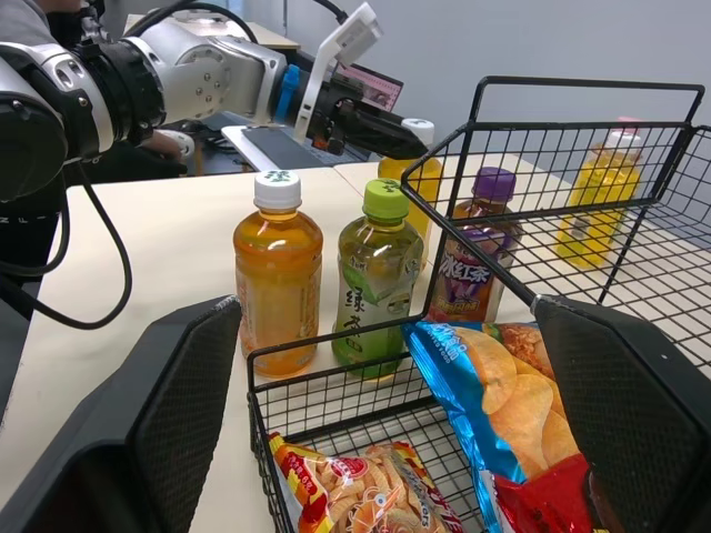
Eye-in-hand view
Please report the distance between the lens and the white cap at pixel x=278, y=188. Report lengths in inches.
10.4 inches
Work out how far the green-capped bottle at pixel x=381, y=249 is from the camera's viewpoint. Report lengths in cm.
28.5 centimeters
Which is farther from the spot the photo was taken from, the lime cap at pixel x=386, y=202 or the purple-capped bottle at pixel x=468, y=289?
The purple-capped bottle
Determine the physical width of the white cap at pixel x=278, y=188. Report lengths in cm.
2.8 centimeters
